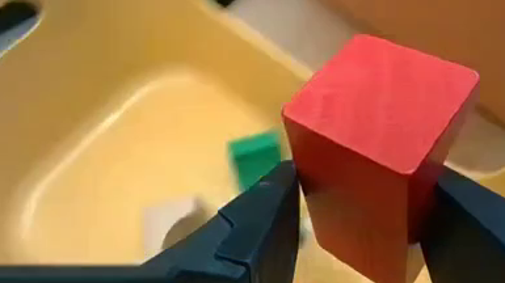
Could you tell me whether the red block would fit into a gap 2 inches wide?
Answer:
yes
